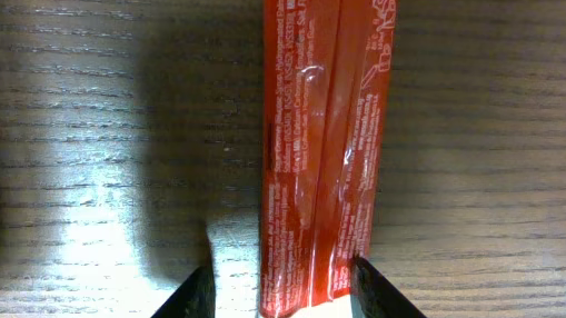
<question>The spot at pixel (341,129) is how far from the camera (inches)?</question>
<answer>About 3.2 inches.</answer>
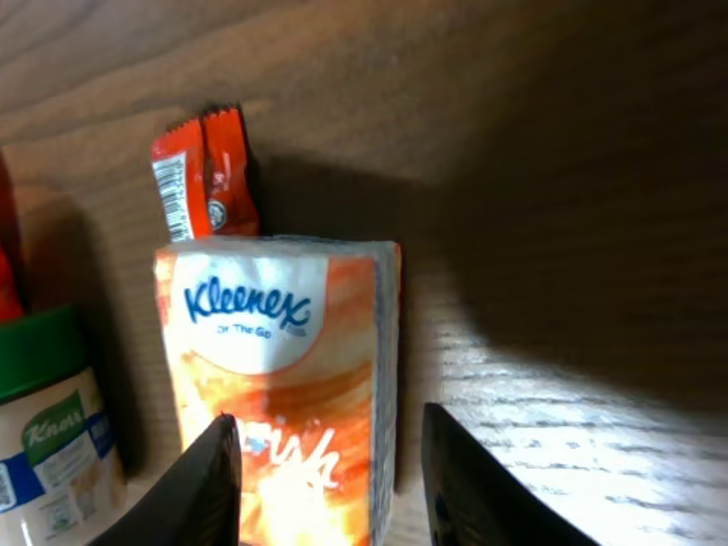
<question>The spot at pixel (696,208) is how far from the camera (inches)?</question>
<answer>About 3.6 inches.</answer>
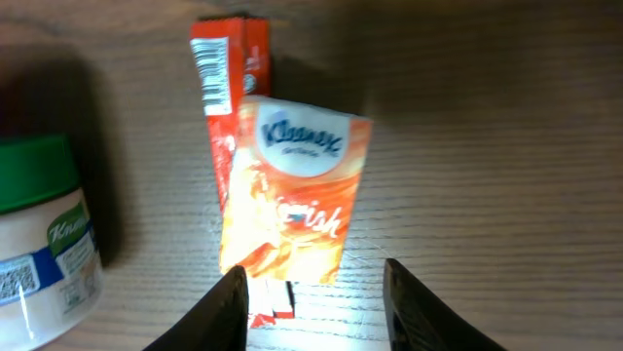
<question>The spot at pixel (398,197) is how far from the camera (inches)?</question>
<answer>About 6.1 inches.</answer>
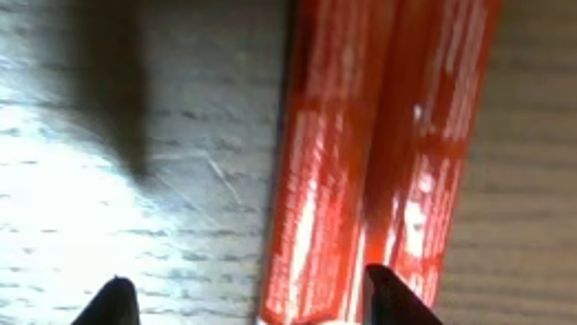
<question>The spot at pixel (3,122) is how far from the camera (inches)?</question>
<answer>About 4.0 inches.</answer>
